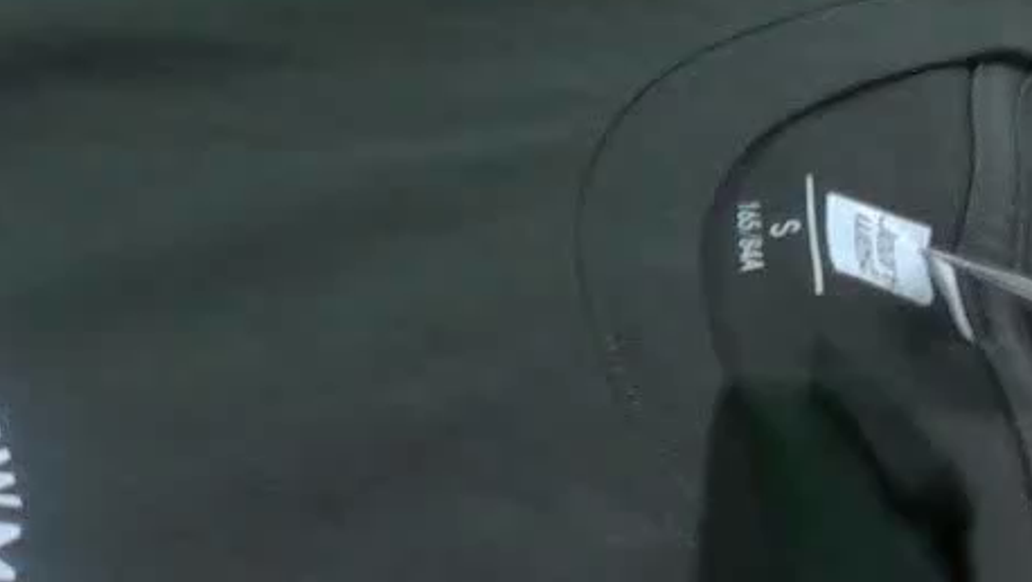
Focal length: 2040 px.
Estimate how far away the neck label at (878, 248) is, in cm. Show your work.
Real size ≈ 2.0 cm
Opposite edges: (823, 229), (932, 268)
Apparent size = sqrt((932 - 823)^2 + (268 - 229)^2) = 116 px
Depth = focal length * real size / apparent size = 2040 * 2.0 / 116 = 35.2 cm
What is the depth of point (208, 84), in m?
0.379
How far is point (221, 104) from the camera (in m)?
0.375
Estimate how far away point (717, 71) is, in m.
0.408
